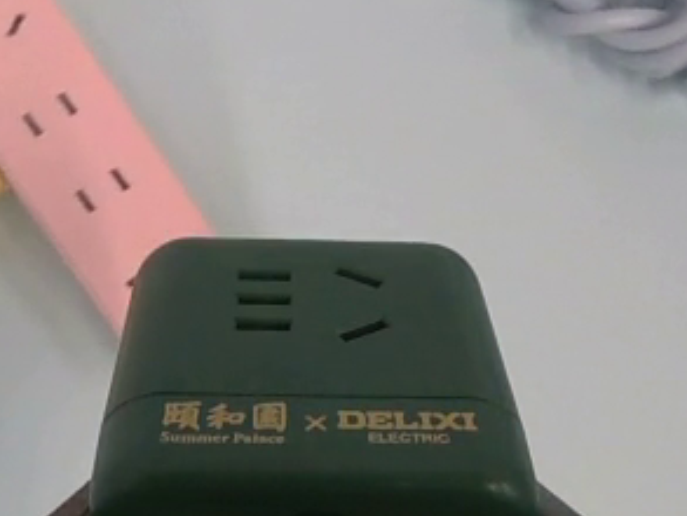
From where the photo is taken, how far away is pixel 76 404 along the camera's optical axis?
0.304m

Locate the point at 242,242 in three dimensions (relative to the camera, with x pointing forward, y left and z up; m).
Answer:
(0.147, 0.016, 0.003)

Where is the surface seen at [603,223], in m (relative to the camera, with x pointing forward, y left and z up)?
(0.352, -0.098, 0.013)

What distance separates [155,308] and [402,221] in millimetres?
212

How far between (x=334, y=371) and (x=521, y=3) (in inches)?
10.55

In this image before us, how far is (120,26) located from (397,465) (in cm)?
25.3

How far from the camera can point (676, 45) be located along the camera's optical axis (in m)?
0.344

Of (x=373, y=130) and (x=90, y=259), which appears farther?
(x=373, y=130)

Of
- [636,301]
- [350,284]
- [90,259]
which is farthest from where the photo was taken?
[636,301]

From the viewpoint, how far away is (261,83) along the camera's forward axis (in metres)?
0.331

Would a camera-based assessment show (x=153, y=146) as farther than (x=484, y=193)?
No

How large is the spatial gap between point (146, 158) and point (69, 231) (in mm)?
34

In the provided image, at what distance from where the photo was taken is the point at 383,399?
117 millimetres

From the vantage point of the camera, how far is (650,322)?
0.352 m

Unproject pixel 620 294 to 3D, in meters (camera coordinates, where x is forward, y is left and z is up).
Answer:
(0.350, -0.104, -0.013)

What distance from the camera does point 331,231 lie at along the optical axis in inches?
13.00

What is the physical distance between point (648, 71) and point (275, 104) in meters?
0.139

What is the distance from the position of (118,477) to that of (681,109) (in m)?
0.314

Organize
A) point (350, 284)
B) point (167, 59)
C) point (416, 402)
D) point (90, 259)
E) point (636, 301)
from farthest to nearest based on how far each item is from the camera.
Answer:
point (636, 301) > point (167, 59) > point (90, 259) > point (350, 284) > point (416, 402)

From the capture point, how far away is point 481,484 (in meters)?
0.108

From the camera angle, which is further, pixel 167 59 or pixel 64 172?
pixel 167 59

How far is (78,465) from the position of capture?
30.1cm

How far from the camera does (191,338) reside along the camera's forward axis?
12.5 cm
